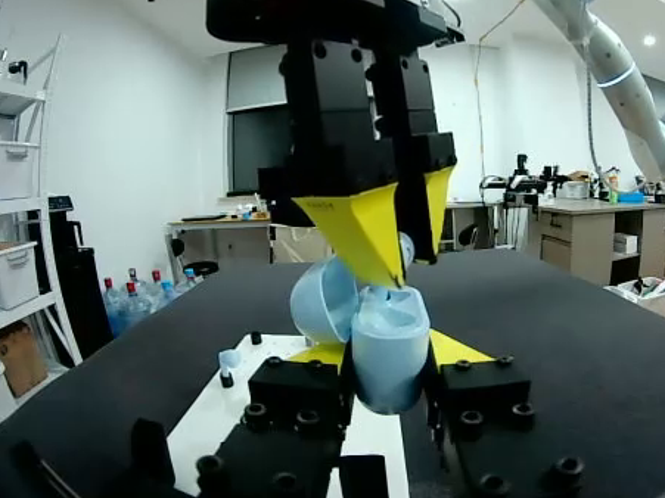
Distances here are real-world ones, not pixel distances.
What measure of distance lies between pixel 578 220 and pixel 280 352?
176.1 centimetres

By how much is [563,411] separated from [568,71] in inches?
137.66

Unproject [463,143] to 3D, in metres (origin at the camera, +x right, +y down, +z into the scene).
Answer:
(1.229, -0.997, 2.633)

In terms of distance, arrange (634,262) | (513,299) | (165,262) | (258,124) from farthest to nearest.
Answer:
(258,124) → (165,262) → (634,262) → (513,299)

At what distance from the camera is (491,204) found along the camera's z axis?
7.303 ft

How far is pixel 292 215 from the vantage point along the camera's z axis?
1.934m

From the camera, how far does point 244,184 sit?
3.185 meters

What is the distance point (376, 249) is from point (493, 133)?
312.5 centimetres

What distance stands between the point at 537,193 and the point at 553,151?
1123 millimetres

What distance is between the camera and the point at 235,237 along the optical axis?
2.975 metres

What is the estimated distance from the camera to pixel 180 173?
2646 mm

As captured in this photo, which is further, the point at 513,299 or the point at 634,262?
the point at 634,262

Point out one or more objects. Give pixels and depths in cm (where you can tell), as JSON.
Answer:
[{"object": "case", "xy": [388, 344], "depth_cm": 8.5}, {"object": "small light blue earbud", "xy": [406, 251]}]

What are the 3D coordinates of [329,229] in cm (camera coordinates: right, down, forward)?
(-0.1, -0.6, 9.2)

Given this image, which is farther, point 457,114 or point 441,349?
point 457,114

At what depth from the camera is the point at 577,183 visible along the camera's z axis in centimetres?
195.7

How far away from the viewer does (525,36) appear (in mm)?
2109

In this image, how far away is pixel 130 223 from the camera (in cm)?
200.9
